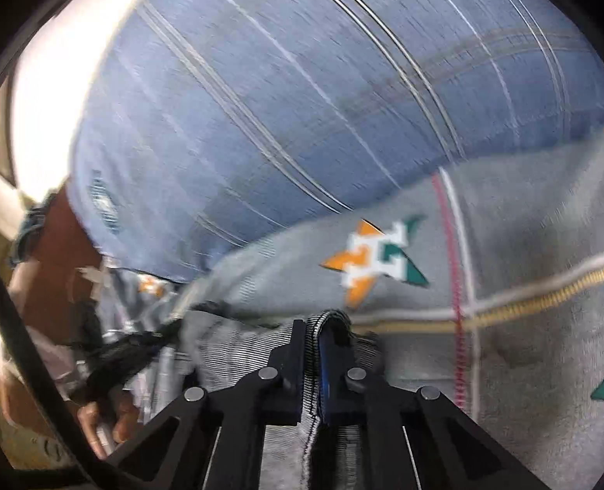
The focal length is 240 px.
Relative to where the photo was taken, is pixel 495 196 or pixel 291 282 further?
pixel 291 282

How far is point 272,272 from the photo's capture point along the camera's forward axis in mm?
286

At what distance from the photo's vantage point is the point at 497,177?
6.13 inches

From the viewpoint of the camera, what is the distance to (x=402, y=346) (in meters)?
0.137

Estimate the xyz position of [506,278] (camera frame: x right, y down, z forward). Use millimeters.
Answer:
(131, 19, 111)

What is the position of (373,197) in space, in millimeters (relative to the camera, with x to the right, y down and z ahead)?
(80, -54, 258)

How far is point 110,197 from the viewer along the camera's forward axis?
1.201ft

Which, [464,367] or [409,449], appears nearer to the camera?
[409,449]

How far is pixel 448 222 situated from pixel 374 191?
0.099m

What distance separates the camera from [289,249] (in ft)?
0.955

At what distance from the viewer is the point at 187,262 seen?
0.428 metres

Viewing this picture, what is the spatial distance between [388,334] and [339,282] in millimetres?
75

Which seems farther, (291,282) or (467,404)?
(291,282)

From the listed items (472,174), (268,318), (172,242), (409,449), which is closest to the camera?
(409,449)

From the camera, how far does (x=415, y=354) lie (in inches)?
5.03

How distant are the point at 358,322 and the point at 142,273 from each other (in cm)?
54.8

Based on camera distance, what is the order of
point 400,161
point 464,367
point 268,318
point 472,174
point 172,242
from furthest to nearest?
point 172,242, point 268,318, point 400,161, point 472,174, point 464,367

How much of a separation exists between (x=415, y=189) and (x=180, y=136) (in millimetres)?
278

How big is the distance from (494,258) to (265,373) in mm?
158

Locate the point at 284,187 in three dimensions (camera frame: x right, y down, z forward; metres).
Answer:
(-0.020, -0.066, 0.268)

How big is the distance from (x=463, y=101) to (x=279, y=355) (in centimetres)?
23.7

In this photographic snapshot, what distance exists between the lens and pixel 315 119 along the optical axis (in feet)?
0.669

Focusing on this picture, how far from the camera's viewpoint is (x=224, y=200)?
11.72 inches
